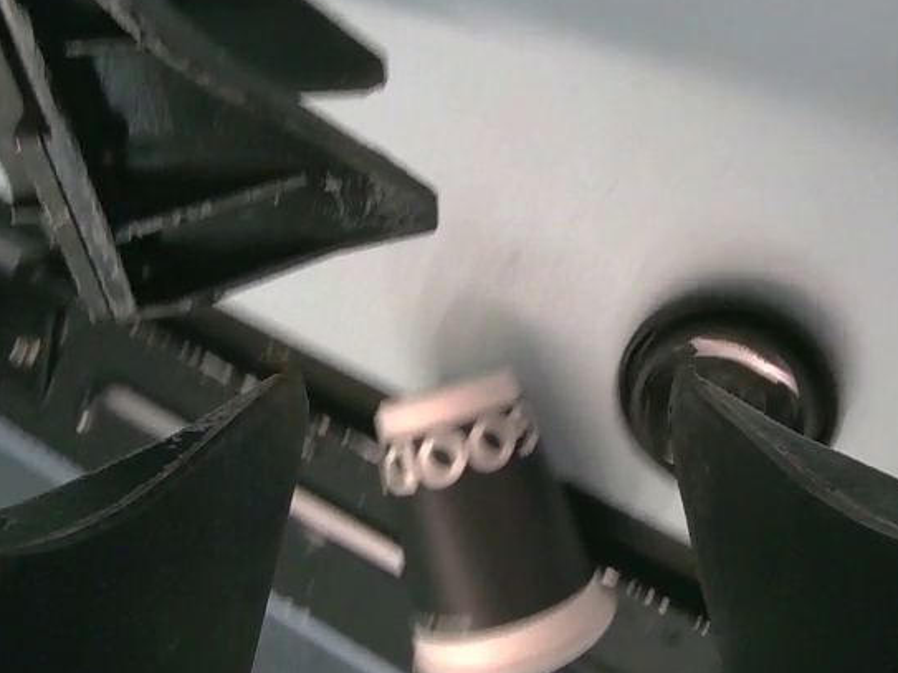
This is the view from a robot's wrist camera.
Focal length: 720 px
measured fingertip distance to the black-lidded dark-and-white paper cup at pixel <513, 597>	15.6 cm
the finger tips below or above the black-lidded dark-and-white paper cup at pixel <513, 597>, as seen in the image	above
